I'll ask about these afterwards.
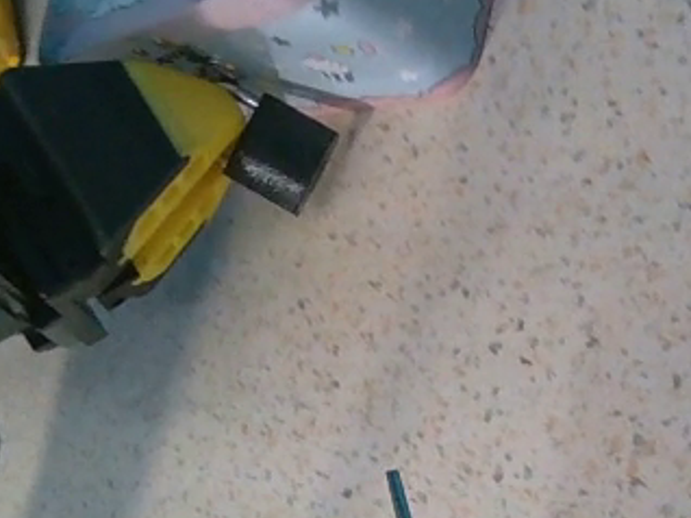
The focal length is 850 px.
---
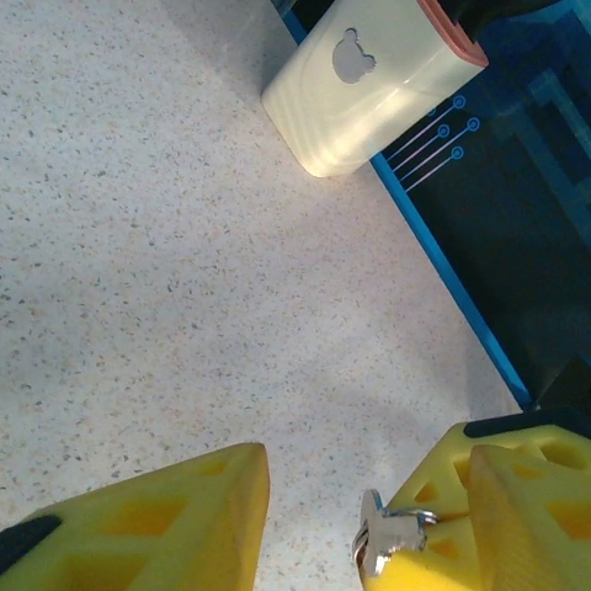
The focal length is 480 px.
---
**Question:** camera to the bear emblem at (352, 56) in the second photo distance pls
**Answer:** 46.3 cm

